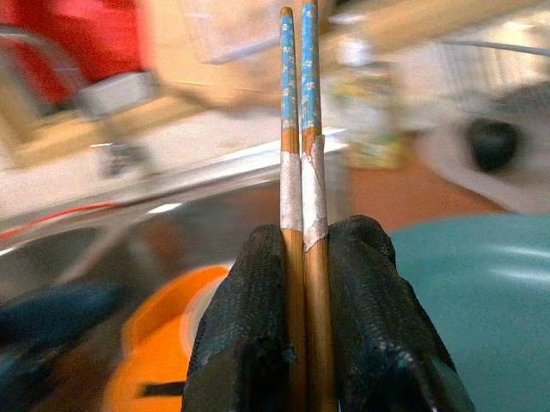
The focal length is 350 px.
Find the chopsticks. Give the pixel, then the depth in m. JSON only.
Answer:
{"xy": [291, 184], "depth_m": 0.099}

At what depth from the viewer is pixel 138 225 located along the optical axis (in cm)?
56.6

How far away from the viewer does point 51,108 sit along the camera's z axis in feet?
2.31

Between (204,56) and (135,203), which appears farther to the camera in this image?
(135,203)

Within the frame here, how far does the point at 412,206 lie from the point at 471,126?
88 mm

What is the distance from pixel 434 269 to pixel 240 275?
0.649ft

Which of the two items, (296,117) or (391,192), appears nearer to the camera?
(296,117)

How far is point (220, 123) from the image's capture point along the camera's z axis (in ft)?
1.91

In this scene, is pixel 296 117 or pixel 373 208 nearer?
pixel 296 117

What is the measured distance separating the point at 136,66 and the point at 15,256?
439mm

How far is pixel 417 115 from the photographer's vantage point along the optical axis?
0.48 metres

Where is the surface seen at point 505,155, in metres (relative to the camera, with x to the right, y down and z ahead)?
(0.190, -0.038, 0.282)

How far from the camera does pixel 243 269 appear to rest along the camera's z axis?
74 mm

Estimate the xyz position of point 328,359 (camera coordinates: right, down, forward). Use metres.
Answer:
(0.011, 0.032, 0.069)

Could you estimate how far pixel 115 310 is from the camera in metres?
0.16

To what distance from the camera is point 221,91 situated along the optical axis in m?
0.54

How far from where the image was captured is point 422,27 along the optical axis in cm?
46.2

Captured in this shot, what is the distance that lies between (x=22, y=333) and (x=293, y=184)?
147 mm
